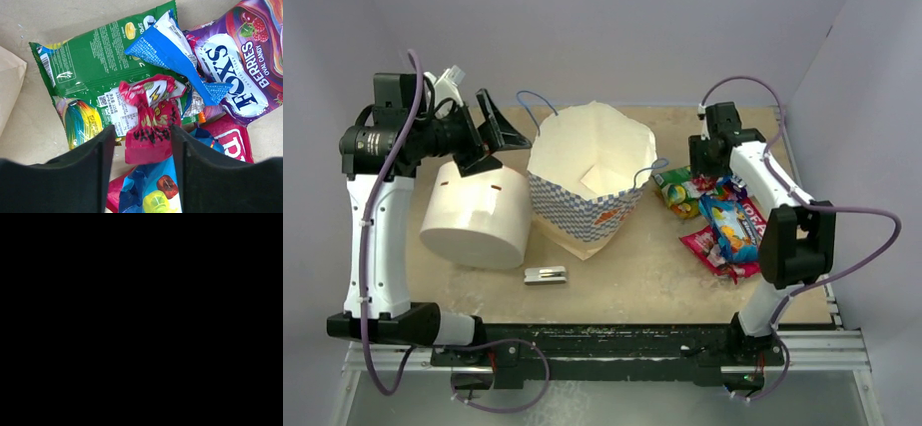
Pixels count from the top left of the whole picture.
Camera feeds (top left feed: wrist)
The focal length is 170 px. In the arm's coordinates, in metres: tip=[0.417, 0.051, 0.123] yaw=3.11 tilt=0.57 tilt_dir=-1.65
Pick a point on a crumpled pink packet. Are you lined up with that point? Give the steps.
Crumpled pink packet: pixel (150, 124)
Where the gripper would land: (143, 127)
Gap right in the image ≈ 0.006 m
Gap up in the image ≈ 0.002 m
Image right, in the arm's axes = (cos(yaw), sin(yaw)) = (cos(3.11), sin(3.11)) = (-1.000, 0.032)
Image up, in the arm's axes = (-sin(yaw), cos(yaw)) = (-0.032, -1.000)
Move = gap right × image right + gap up × image up = 0.006 × (-1.000, 0.032) + 0.002 × (-0.032, -1.000) = (-0.006, -0.002) m
New position = tip + move = (0.417, 0.051) + (-0.006, -0.002) = (0.411, 0.049) m
Length of the move = √((-0.006)² + (-0.002)²) = 0.006 m
Lined up (within 0.02 m)? 0.006 < 0.02, so yes
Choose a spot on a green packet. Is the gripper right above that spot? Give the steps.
Green packet: pixel (89, 58)
Where the gripper would land: (143, 127)
Gap right in the image ≈ -0.056 m
Gap up in the image ≈ 0.055 m
Image right, in the arm's axes = (cos(yaw), sin(yaw)) = (cos(3.11), sin(3.11)) = (-1.000, 0.032)
Image up, in the arm's axes = (-sin(yaw), cos(yaw)) = (-0.032, -1.000)
Move = gap right × image right + gap up × image up = -0.056 × (-1.000, 0.032) + 0.055 × (-0.032, -1.000) = (0.054, -0.057) m
New position = tip + move = (0.417, 0.051) + (0.054, -0.057) = (0.471, -0.006) m
Length of the move = √(0.054² + (-0.057)²) = 0.079 m
Lined up (within 0.02 m)? 0.079 ≥ 0.02, so no
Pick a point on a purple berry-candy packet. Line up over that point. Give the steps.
Purple berry-candy packet: pixel (247, 66)
Where the gripper would land: (143, 127)
Gap right in the image ≈ 0.109 m
Gap up in the image ≈ 0.047 m
Image right, in the arm's axes = (cos(yaw), sin(yaw)) = (cos(3.11), sin(3.11)) = (-1.000, 0.032)
Image up, in the arm's axes = (-sin(yaw), cos(yaw)) = (-0.032, -1.000)
Move = gap right × image right + gap up × image up = 0.109 × (-1.000, 0.032) + 0.047 × (-0.032, -1.000) = (-0.111, -0.044) m
New position = tip + move = (0.417, 0.051) + (-0.111, -0.044) = (0.306, 0.007) m
Length of the move = √((-0.111)² + (-0.044)²) = 0.119 m
Already lined up (within 0.02 m)? 0.119 ≥ 0.02, so no
